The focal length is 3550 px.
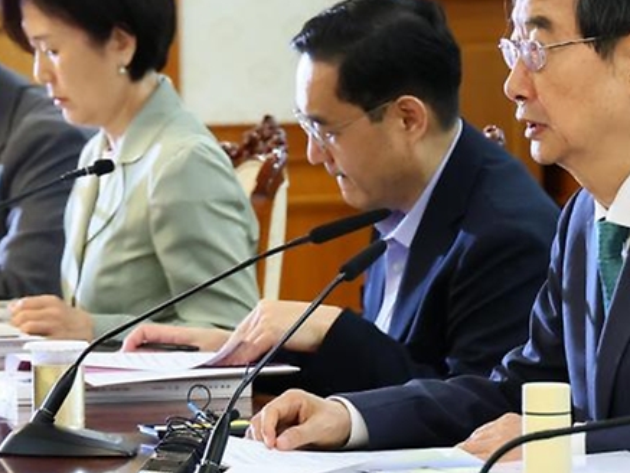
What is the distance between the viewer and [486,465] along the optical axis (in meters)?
2.50

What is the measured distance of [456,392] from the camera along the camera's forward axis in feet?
12.8

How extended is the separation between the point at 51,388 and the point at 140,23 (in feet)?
5.83

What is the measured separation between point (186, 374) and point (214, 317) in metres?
1.00

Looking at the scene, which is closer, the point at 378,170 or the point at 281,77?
the point at 378,170

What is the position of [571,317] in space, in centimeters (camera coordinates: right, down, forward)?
(28, 9, 385)

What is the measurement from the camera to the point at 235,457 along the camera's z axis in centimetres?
342

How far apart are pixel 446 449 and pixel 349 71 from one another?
1310mm

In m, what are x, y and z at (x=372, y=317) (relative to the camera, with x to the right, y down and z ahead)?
(0.08, 0.11, 4.92)

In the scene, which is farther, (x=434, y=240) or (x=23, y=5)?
(x=23, y=5)

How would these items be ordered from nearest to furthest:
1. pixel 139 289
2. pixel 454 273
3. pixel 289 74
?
pixel 454 273 < pixel 139 289 < pixel 289 74

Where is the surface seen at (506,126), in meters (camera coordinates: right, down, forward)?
(0.57, -0.33, 10.64)

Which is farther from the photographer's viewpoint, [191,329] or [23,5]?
[23,5]

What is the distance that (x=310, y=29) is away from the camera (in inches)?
189

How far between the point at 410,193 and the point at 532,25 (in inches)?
41.0

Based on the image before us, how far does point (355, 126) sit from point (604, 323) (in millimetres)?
1068

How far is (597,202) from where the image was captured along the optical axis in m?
3.76

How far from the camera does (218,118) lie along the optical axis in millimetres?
10860

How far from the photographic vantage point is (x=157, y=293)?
5.41 meters

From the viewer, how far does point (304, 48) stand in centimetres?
481

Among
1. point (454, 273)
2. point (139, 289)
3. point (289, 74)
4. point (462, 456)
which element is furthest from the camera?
point (289, 74)

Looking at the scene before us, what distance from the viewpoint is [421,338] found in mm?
4557

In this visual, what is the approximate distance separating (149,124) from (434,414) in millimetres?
1774
